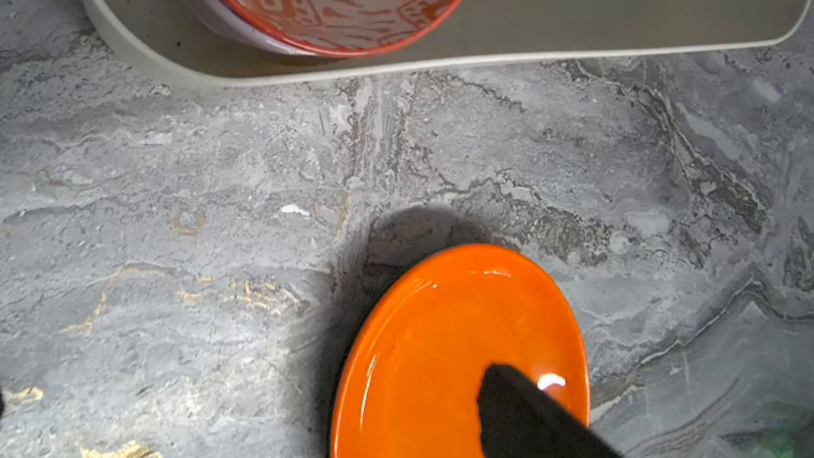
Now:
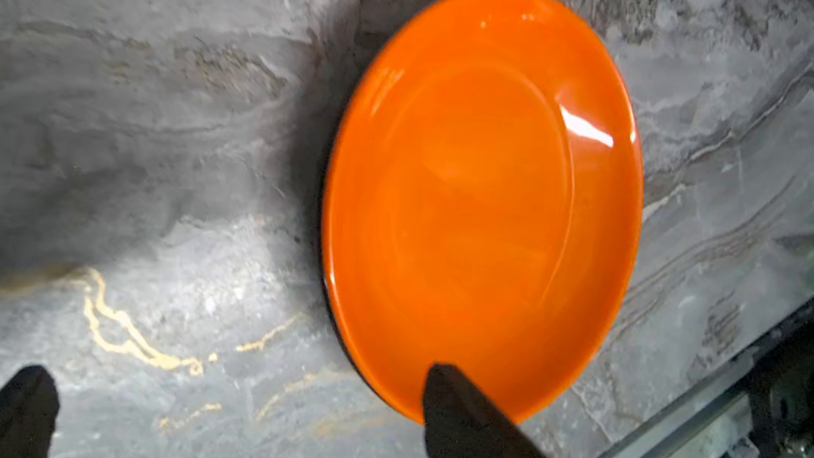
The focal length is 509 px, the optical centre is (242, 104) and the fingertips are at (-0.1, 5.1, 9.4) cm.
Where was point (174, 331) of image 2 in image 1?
out of view
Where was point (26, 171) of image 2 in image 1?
[117, 374]
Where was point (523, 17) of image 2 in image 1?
[494, 271]
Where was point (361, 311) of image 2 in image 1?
out of view
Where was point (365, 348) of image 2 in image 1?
out of view
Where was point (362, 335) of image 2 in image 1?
out of view
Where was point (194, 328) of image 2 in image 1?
out of view
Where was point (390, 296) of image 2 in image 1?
out of view
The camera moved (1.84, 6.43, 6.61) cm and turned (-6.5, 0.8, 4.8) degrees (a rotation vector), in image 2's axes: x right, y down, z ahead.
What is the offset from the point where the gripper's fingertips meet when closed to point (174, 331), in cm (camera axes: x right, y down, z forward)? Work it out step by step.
In image 1: out of view, so can't triangulate
Estimated depth ≈ 16.8 cm
Right of the camera ≈ -2.2 cm
Down from the camera ≈ 7.0 cm
From the fingertips = (right, down, depth) − fingertips = (-2.2, 7.0, 16.8) − (-0.1, 5.1, 9.4) = (-2.1, 1.9, 7.4) cm
Between the fingers? no
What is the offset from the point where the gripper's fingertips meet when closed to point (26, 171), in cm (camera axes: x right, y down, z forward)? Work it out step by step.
In image 1: (117, 374)
Lens distortion: small, but non-square pixels can throw off triangulation
Estimated depth ≈ 15.2 cm
Right of the camera = (x − centre x) × depth ÷ focal length = (26 − 242) × 15.2 ÷ 509 = -6.5 cm
Down from the camera = (y − centre y) × depth ÷ focal length = (171 − 104) × 15.2 ÷ 509 = 2.0 cm
From the fingertips = (right, down, depth) − fingertips = (-6.5, 2.0, 15.2) − (-0.1, 5.1, 9.4) = (-6.4, -3.1, 5.8) cm
Between the fingers? no
